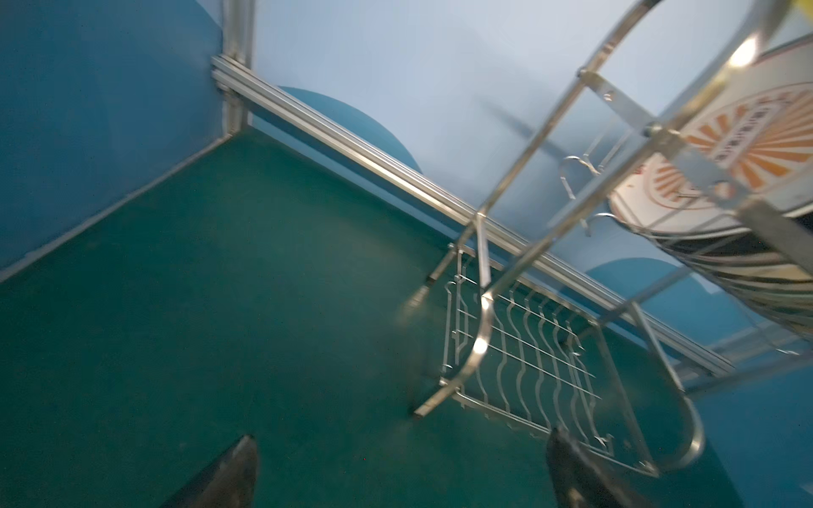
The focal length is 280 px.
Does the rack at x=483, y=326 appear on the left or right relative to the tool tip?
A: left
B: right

B: right

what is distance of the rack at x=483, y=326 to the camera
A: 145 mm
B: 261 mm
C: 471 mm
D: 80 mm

B: 261 mm

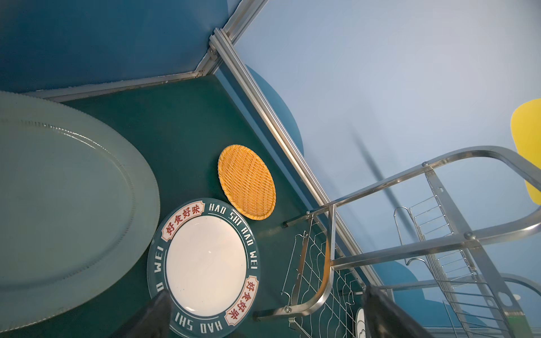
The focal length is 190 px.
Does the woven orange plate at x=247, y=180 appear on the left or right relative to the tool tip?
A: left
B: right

A: left

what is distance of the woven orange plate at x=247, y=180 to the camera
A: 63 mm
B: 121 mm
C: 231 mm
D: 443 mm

D: 443 mm

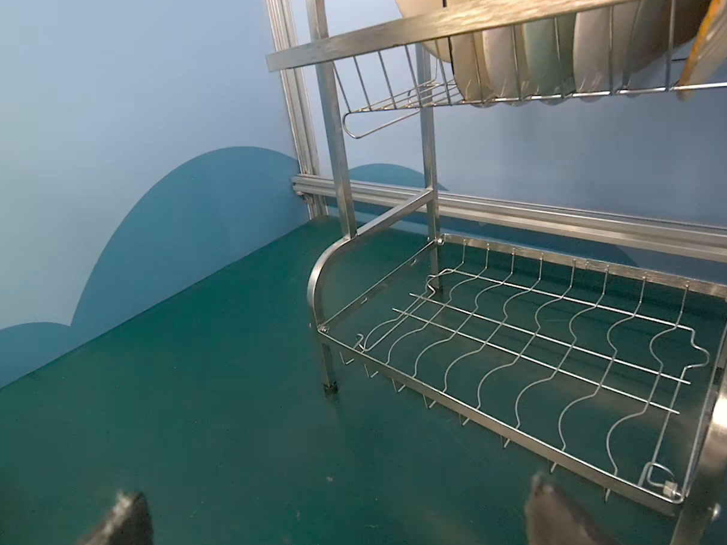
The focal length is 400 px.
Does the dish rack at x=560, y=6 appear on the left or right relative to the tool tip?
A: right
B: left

A: right

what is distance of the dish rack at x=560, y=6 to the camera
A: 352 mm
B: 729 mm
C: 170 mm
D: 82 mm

C: 170 mm

